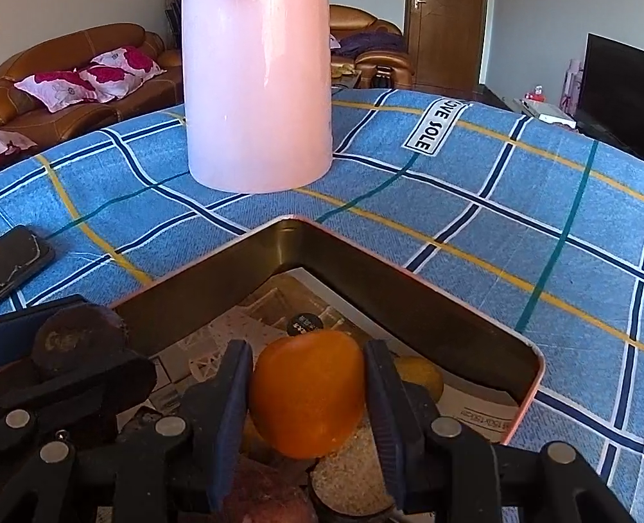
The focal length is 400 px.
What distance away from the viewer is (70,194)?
0.965 feet

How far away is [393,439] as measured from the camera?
7.8 centimetres

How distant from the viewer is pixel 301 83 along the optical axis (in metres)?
0.29

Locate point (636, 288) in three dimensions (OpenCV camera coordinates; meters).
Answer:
(0.239, 0.022, 0.228)

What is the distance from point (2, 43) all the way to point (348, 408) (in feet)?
10.31

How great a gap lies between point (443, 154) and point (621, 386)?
10.00 inches

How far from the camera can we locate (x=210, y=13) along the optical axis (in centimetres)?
24.2

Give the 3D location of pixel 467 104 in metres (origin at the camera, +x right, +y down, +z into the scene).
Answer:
(0.155, -0.164, 0.374)

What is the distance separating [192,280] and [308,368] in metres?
0.10

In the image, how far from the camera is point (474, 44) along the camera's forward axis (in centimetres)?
358.4

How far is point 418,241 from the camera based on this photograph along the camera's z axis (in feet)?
0.88

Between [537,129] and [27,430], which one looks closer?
[27,430]

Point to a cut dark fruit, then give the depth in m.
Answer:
[351,482], 0.112 m

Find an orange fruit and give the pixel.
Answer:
(306, 395)

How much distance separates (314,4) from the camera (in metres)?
0.26

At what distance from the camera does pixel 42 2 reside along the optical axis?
191.9 cm

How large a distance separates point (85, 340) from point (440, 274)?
20.1 centimetres

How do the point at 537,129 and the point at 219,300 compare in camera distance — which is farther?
the point at 537,129

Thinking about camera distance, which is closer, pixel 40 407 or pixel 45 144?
pixel 40 407
